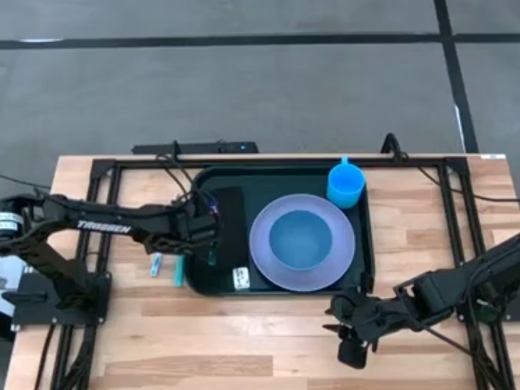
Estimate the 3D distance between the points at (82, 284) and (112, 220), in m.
0.226
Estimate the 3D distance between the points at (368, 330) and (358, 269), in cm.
17.7
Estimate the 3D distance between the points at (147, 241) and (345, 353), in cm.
41.2
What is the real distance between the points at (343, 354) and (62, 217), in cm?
52.8
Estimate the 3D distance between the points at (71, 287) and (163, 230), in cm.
25.4
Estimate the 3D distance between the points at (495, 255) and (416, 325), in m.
0.165
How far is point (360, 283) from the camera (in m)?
0.860
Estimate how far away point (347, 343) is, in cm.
80.8
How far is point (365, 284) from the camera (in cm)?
87.0
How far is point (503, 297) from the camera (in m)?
0.897
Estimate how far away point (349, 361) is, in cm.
79.6
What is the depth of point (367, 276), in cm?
87.9
